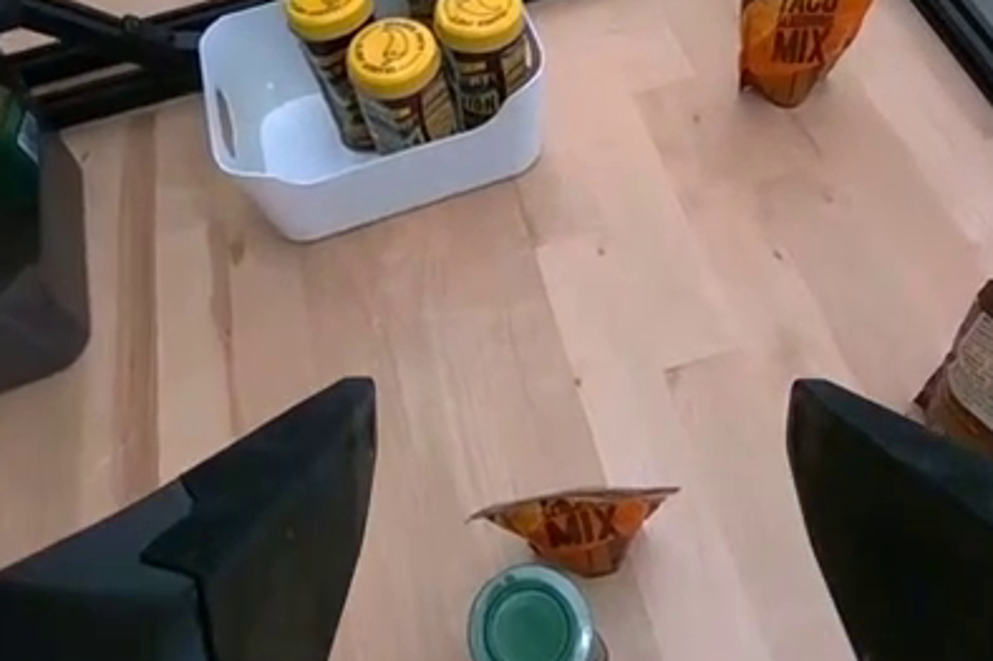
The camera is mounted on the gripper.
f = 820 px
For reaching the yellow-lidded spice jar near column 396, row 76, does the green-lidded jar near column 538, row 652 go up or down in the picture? up
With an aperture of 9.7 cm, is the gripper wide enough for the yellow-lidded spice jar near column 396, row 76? Yep.
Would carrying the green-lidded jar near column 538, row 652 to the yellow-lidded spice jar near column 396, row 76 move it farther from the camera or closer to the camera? farther
